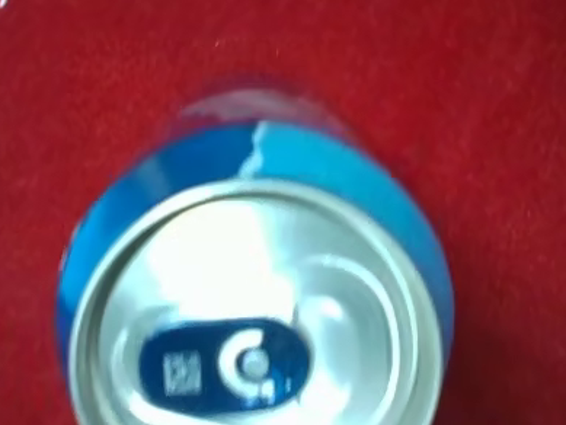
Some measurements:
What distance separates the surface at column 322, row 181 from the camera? Close to 129 millimetres.
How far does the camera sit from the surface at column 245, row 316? It's roughly 130 millimetres from the lens.
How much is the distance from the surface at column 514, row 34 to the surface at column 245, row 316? They're about 191 millimetres apart.
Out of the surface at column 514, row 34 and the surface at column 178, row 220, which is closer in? The surface at column 178, row 220.
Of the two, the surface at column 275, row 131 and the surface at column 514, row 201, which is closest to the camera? The surface at column 275, row 131 is closer to the camera.
